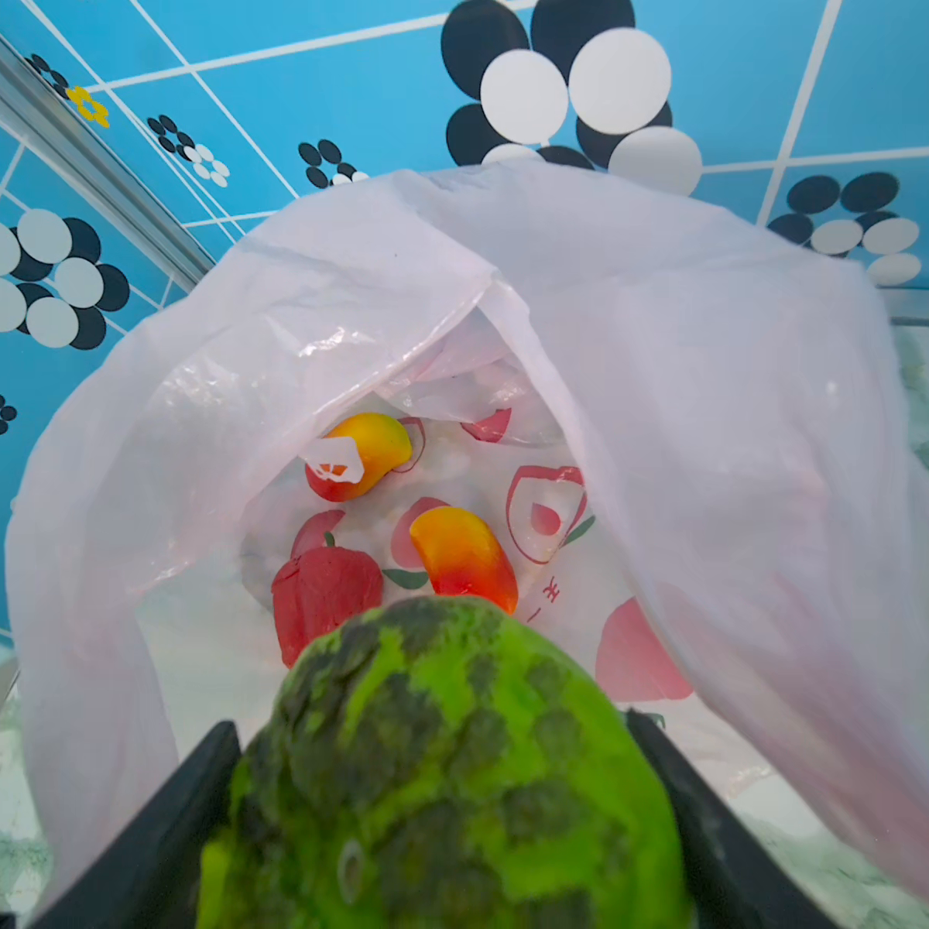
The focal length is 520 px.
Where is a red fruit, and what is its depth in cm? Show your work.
Pixel: (327, 585)
Edge pixels: (275, 624), (370, 558)
Size in pixels = √((370 - 275)² + (624 - 558)²) = 116 px
Actual size ≈ 7.2 cm
Distance from the camera = focal length × actual size / size in pixels = 520 × 7.2 / 116 = 32.3 cm
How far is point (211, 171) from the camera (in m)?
0.49
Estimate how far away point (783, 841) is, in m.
0.23
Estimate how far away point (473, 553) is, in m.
0.31
